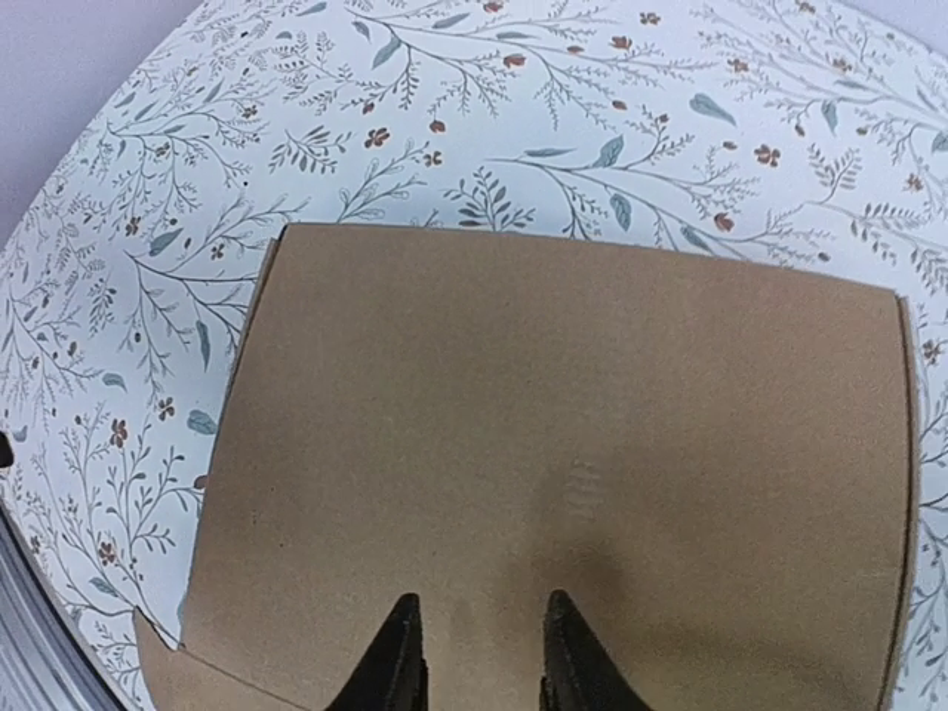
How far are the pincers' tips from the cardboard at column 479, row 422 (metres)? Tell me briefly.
My estimate: 0.073m.
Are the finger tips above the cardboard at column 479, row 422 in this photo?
No.
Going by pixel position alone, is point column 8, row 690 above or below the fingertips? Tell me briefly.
Point column 8, row 690 appears below the fingertips in the photo.
